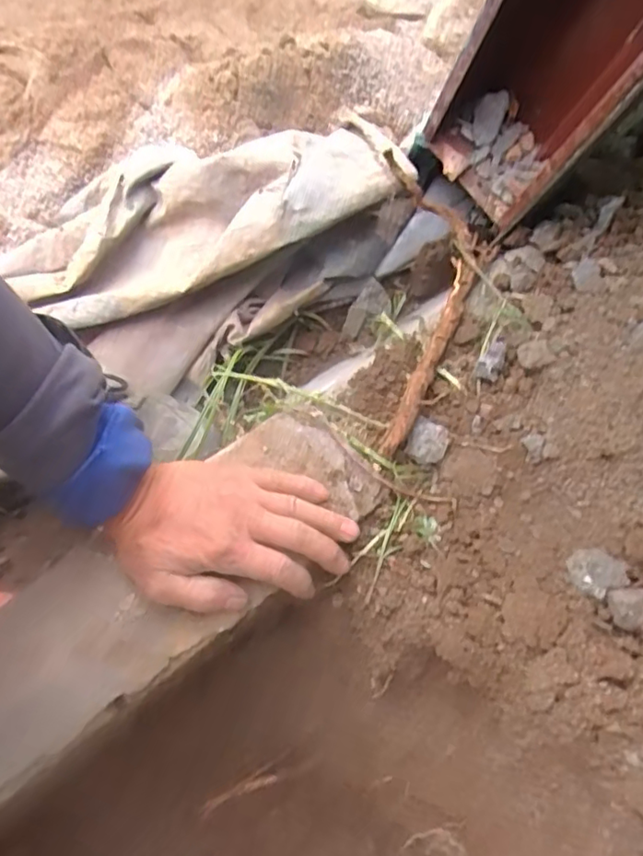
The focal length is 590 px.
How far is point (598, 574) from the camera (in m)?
0.405
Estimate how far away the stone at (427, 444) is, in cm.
48.0
